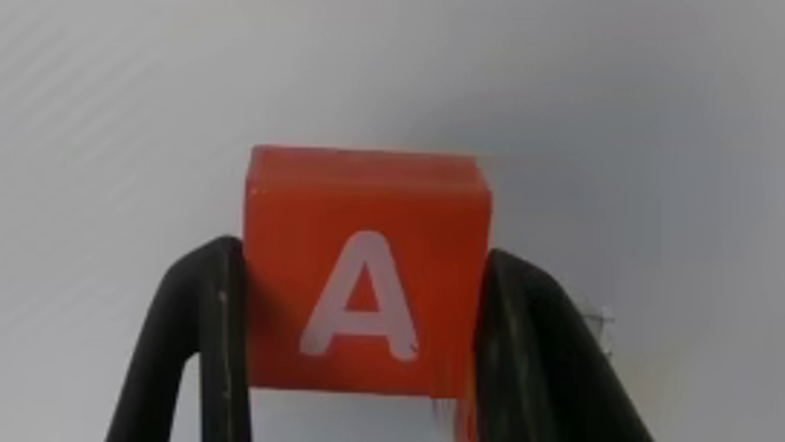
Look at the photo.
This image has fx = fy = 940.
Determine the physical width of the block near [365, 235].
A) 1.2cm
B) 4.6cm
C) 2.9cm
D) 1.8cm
C
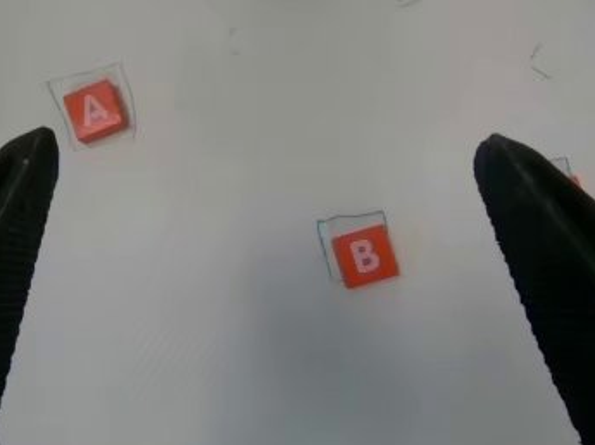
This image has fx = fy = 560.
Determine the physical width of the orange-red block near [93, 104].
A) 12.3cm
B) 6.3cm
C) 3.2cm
C
